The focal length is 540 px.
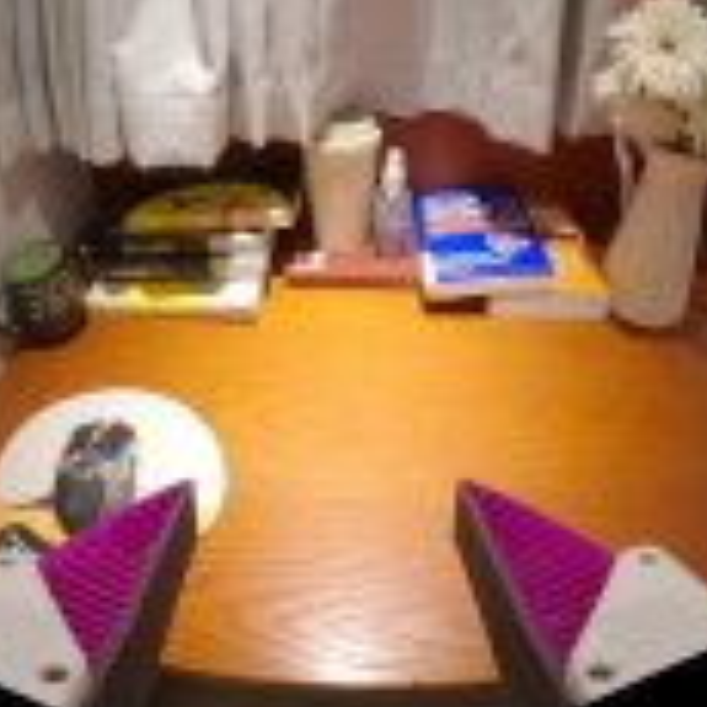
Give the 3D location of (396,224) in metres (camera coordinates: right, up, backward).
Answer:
(0.050, 0.146, -0.601)

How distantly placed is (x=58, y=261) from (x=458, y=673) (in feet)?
1.80

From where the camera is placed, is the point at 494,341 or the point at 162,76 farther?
the point at 494,341

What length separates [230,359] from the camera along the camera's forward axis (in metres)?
0.56

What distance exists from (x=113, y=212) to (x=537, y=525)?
0.67 m

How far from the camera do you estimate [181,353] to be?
56.1cm

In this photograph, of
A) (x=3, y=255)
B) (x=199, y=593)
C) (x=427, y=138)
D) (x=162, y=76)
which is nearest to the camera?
(x=199, y=593)

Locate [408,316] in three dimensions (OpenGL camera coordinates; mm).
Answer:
(63, 41, -606)

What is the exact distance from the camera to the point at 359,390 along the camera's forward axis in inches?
20.72

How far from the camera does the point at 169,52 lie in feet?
1.35

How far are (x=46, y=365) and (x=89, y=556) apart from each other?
0.52 m

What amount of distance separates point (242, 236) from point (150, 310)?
5.47 inches

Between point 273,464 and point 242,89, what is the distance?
34.7 cm

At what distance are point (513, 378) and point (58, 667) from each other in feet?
1.69

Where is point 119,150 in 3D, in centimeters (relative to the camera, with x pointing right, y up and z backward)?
(-22.9, 19.5, -46.6)

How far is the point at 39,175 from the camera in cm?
58.1

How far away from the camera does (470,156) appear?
2.259 ft

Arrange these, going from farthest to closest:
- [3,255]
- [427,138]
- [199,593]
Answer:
[427,138]
[3,255]
[199,593]

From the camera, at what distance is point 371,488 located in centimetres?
44.7

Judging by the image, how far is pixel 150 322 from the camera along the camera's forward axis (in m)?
0.60

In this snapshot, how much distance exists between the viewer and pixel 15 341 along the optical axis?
0.55m

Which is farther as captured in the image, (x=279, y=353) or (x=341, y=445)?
(x=279, y=353)

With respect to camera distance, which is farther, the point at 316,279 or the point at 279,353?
the point at 316,279
